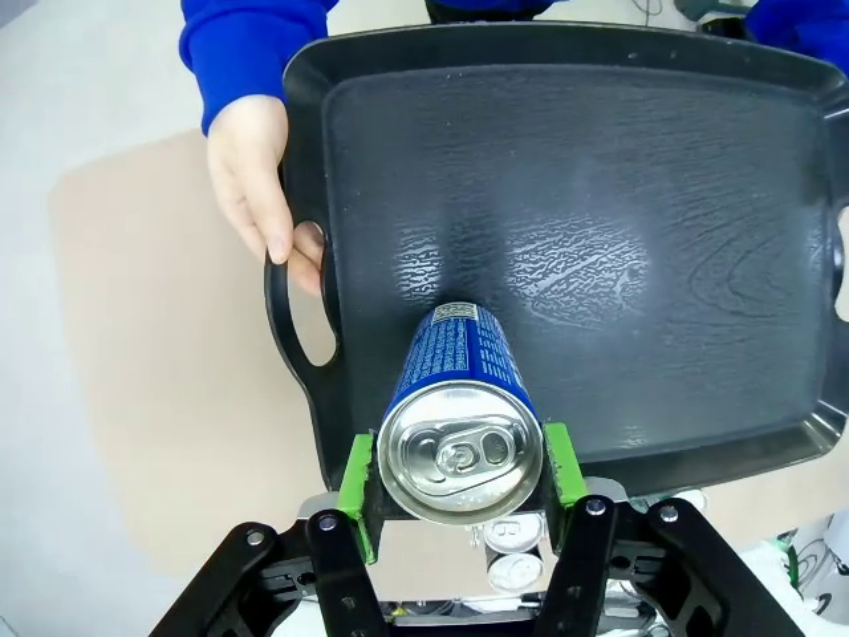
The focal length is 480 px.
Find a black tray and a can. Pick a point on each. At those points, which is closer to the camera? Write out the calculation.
Black tray: pixel (632, 191), depth ≈ 27.1 cm
Can: pixel (460, 434), depth ≈ 12.8 cm
Depths: 12.8 < 27.1
Answer: can
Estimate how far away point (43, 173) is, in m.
1.103
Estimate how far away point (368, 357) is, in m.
0.310
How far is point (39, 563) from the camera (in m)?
1.465
